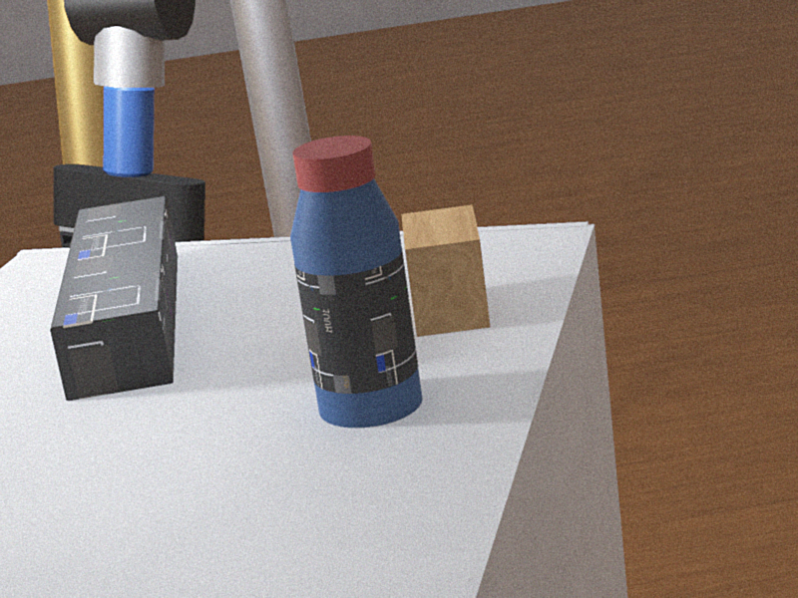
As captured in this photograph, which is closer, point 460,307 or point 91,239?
point 460,307

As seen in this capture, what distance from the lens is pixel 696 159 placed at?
277.2 centimetres

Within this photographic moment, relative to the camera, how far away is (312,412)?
0.631 meters

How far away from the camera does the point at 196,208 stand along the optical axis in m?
1.246

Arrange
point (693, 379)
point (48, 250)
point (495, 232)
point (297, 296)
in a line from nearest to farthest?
1. point (297, 296)
2. point (495, 232)
3. point (48, 250)
4. point (693, 379)

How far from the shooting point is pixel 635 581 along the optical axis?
60.13 inches

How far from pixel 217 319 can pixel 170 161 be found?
8.309ft

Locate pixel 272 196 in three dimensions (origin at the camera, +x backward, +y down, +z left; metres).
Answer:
(-1.635, -0.107, 0.132)

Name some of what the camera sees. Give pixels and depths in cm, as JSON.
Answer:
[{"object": "bottle", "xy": [352, 287], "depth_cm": 58.9}, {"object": "box", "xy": [118, 301], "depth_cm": 68.0}]

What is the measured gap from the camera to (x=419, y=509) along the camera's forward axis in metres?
0.544

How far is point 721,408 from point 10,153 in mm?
2090

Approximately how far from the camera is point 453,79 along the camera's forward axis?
3583 millimetres

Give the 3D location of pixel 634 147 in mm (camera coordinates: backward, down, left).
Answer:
(-2895, -282, -437)

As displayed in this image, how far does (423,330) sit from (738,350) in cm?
137.8

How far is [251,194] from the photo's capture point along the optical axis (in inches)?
115.34

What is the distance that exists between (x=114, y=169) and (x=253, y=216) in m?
1.545

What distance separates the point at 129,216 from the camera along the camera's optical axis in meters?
0.797

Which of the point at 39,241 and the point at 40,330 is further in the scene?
the point at 39,241
